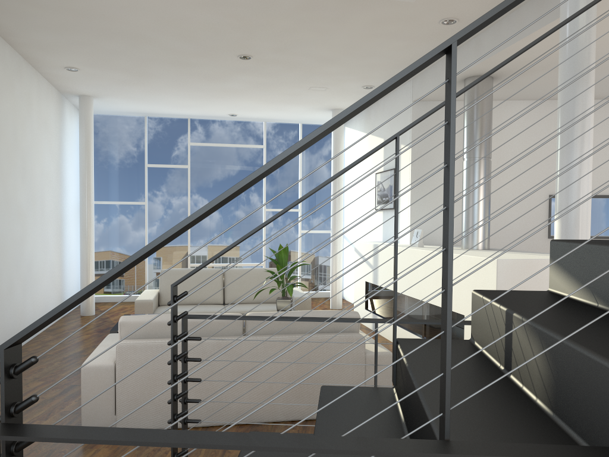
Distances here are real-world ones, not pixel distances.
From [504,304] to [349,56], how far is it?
3.36m

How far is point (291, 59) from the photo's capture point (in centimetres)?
439

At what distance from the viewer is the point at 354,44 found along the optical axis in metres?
4.03

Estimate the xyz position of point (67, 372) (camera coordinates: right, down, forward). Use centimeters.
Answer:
(-164, 90, 364)

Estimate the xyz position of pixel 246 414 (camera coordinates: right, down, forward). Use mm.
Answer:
(-299, 887, 2718)

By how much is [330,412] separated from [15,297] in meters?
3.61

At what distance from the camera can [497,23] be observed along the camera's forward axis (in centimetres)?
356

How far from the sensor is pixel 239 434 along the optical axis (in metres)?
0.84

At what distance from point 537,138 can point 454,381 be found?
427 cm

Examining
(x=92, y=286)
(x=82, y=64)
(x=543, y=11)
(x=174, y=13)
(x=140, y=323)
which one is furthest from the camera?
(x=82, y=64)

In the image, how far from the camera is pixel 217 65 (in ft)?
15.0

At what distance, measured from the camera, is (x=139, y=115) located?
22.3ft

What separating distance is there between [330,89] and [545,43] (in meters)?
2.40

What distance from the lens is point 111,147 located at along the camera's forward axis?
6.79 m

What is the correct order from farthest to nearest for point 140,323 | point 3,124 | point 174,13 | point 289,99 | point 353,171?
point 353,171
point 289,99
point 3,124
point 174,13
point 140,323

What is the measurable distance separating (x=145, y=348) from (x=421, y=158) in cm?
333

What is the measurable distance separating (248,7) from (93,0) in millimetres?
952

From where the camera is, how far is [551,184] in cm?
492

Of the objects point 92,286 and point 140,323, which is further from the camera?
point 140,323

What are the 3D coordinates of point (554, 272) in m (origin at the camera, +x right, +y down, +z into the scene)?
(0.79, 0.09, 1.66)

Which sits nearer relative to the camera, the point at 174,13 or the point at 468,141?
the point at 174,13

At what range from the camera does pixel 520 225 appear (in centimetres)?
495

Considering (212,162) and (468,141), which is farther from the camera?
(212,162)
